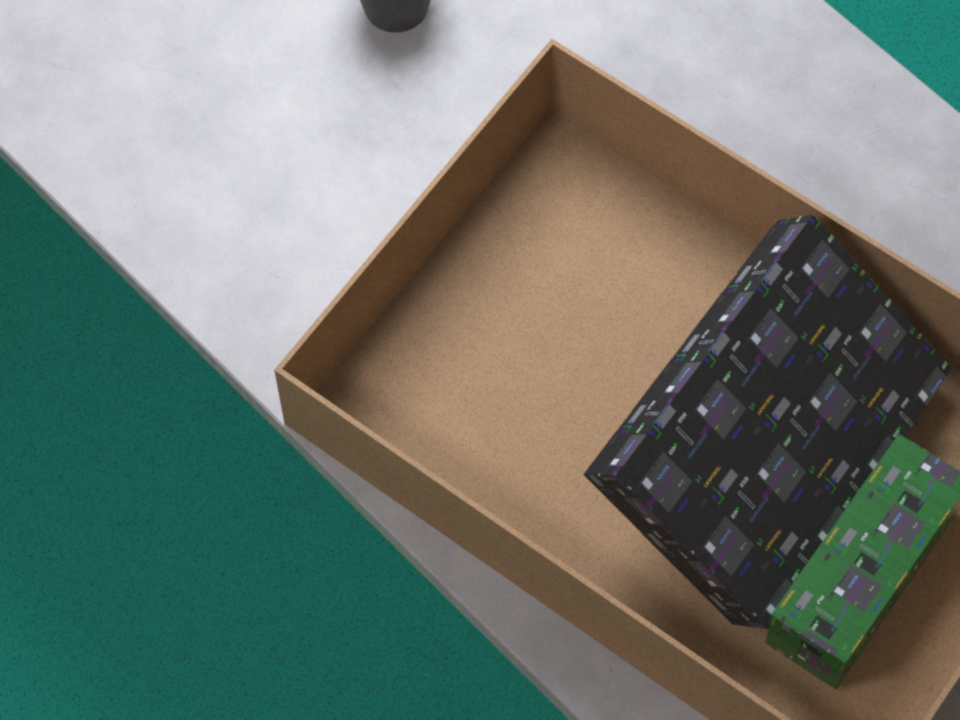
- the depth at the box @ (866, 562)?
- 6.3 ft.
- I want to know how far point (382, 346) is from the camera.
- 6.8 ft.
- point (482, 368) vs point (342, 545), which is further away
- Point (342, 545).
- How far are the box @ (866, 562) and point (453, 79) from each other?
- 2.0 ft.
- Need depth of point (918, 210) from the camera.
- 7.0 ft.
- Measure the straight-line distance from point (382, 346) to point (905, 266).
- 1.5 ft.
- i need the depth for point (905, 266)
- 6.5 ft.
